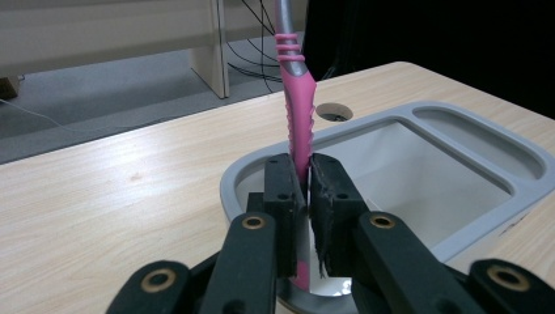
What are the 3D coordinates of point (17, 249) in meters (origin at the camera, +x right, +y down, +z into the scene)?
(-0.193, 0.068, 0.210)

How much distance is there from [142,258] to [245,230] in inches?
7.04

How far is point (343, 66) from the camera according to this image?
3.979 feet

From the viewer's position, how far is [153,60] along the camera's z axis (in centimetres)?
208.9

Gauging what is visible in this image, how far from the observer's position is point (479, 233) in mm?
83

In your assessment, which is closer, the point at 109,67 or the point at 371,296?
the point at 371,296

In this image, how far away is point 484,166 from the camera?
0.13 m

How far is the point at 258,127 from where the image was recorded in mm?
349

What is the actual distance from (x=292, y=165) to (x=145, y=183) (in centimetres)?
21.6

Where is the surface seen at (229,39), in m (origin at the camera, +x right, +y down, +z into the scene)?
(-0.243, -0.595, 1.437)

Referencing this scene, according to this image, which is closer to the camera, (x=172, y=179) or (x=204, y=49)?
(x=172, y=179)

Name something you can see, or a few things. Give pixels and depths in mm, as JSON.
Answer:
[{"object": "pink toothbrush", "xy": [297, 111], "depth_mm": 94}, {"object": "grey holder", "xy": [471, 140], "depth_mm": 161}]

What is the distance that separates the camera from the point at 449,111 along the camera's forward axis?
0.554 ft

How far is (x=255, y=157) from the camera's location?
0.12 m

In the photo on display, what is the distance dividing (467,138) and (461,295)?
0.466ft

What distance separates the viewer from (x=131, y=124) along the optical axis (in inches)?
57.00

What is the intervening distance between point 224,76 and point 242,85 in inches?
9.03

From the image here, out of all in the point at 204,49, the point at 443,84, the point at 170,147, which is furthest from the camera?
the point at 204,49
